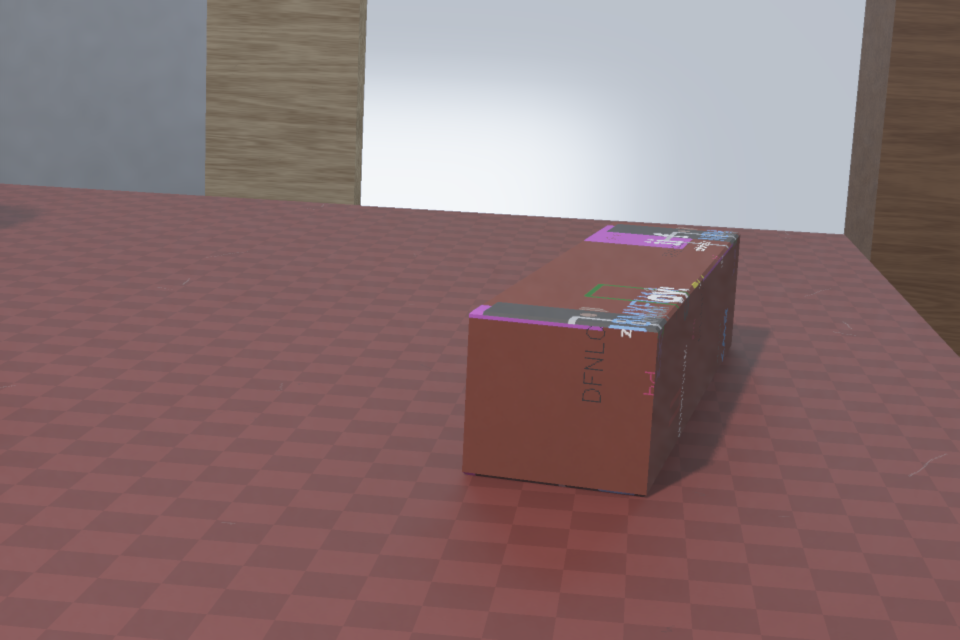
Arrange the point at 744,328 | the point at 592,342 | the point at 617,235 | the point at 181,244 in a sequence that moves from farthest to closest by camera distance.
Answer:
the point at 181,244
the point at 744,328
the point at 617,235
the point at 592,342

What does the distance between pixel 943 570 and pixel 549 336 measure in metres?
0.103

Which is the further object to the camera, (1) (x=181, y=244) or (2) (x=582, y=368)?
(1) (x=181, y=244)

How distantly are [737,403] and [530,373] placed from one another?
0.376 ft

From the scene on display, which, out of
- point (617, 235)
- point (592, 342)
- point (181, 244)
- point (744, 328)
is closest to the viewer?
point (592, 342)

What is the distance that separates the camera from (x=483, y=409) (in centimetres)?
36.7

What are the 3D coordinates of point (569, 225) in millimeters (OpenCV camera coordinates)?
(49, -52, 833)

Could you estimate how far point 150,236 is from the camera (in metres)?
0.724

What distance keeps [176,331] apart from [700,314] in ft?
0.617

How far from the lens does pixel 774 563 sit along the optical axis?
320 millimetres

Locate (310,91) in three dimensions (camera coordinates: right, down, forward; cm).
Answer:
(-35.4, -47.7, 315.0)

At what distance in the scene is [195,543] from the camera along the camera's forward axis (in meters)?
0.316

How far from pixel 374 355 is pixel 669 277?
11.6 centimetres

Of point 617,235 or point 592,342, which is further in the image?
point 617,235

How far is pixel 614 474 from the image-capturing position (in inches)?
14.20

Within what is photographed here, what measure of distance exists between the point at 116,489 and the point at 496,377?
0.304ft

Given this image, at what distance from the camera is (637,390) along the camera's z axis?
1.167 feet

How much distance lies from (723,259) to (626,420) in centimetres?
13.6

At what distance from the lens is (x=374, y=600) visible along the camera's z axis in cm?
29.0

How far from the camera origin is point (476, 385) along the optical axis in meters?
0.366

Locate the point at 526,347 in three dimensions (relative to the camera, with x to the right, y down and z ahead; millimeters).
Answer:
(11, 7, 361)

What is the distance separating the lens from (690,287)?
1.345 ft
